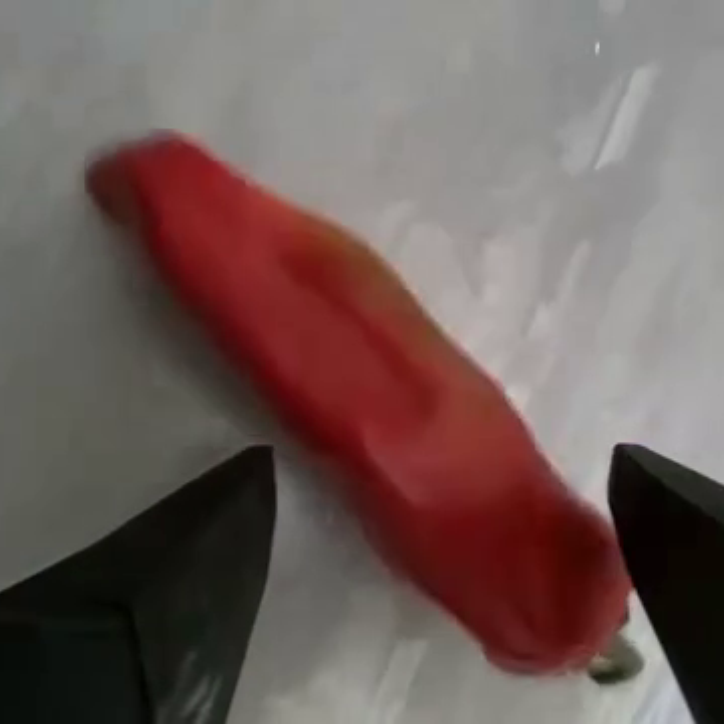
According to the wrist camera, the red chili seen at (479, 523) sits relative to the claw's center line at 0.008 metres down.
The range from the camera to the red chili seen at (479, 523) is 0.110 metres.
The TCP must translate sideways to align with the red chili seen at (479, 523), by 0.006 metres to the right.
